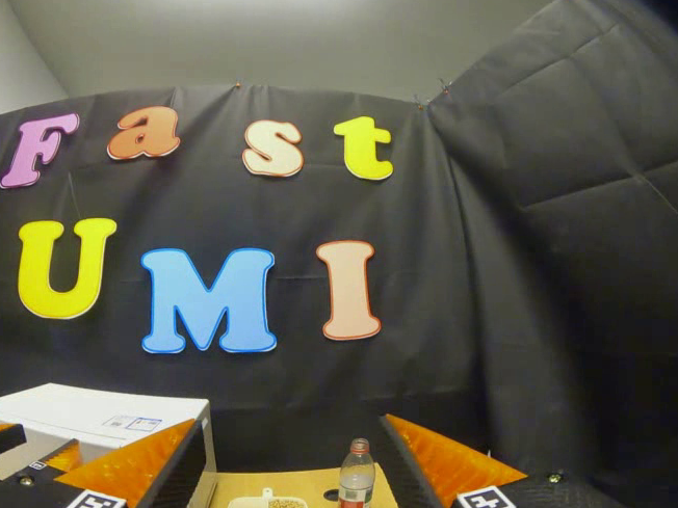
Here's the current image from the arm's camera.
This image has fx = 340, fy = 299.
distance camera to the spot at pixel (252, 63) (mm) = 2210
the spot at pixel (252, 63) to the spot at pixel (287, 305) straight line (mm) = 2388
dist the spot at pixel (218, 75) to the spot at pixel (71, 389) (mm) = 2702
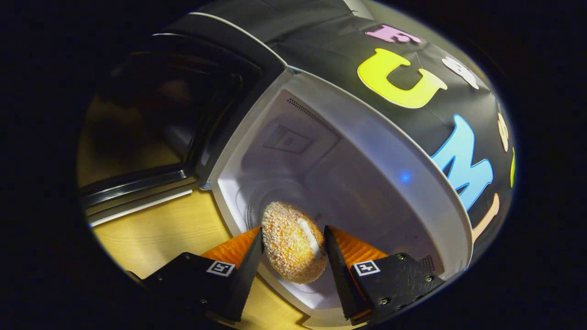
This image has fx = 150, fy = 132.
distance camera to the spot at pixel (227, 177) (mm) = 203
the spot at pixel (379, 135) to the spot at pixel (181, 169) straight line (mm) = 211
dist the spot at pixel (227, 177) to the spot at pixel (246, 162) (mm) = 40
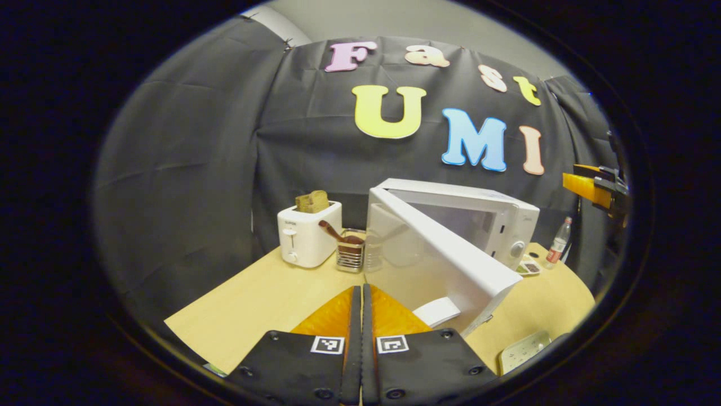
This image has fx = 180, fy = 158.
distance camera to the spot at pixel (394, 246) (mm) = 246
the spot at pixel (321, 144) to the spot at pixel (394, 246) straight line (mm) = 696
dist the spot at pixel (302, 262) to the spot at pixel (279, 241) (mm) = 533
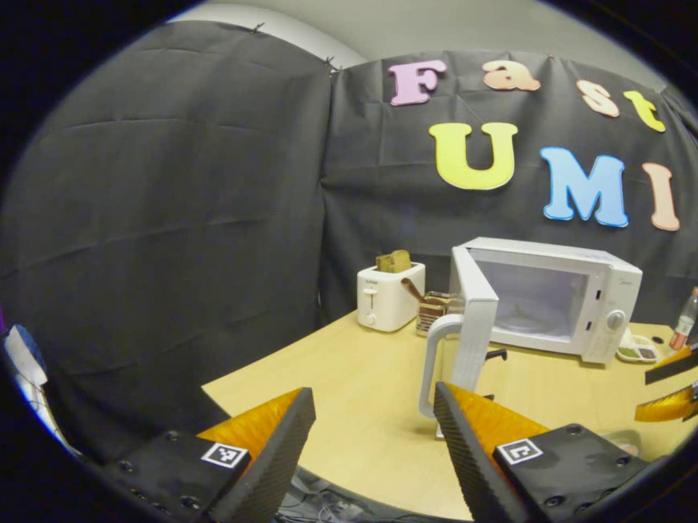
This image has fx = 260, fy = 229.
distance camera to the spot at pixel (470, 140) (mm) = 810
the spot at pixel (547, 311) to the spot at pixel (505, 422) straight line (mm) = 673
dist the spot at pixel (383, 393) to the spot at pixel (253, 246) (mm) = 715
